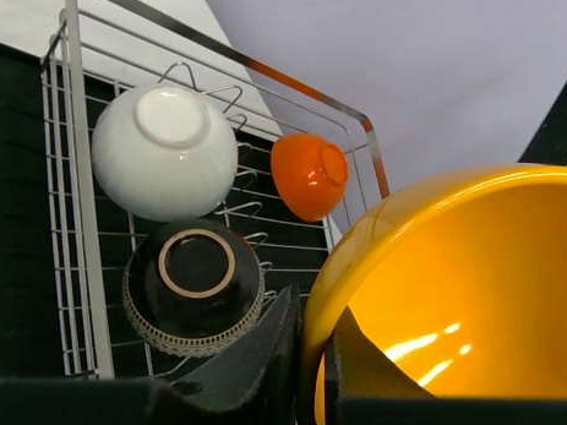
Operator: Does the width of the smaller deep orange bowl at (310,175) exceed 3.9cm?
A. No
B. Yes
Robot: B
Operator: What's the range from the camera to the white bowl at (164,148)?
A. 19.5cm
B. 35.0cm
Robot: B
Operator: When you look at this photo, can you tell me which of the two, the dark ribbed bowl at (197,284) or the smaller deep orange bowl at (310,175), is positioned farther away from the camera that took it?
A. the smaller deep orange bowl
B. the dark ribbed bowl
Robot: A
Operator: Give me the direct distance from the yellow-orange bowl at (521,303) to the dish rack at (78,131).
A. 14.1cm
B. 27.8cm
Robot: B
